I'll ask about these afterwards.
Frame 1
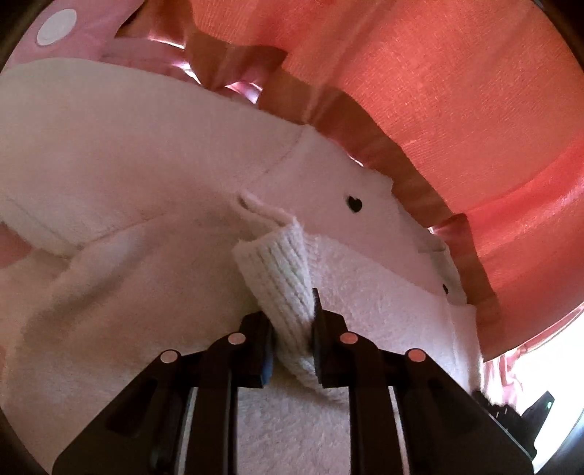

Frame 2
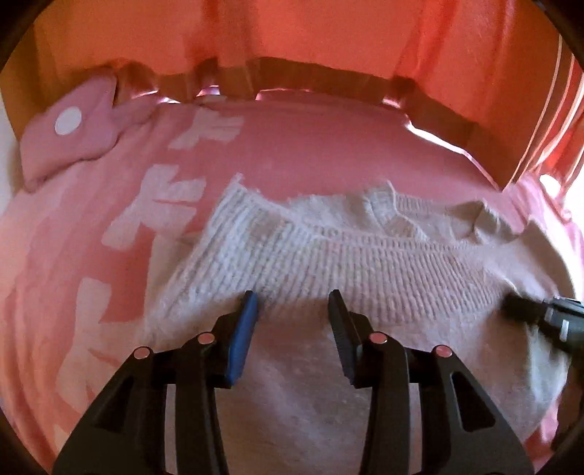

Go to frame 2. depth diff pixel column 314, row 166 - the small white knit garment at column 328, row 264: 75 mm
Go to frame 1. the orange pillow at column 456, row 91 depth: 128 mm
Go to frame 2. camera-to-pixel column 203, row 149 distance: 219 mm
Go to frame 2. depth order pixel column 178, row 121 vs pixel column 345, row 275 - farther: pixel column 178, row 121
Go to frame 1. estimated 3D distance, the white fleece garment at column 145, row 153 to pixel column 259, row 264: 101 mm
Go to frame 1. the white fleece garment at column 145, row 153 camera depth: 113 mm
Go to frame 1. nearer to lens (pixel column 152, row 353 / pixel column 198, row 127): pixel column 152, row 353
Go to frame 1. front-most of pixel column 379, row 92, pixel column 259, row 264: pixel column 259, row 264
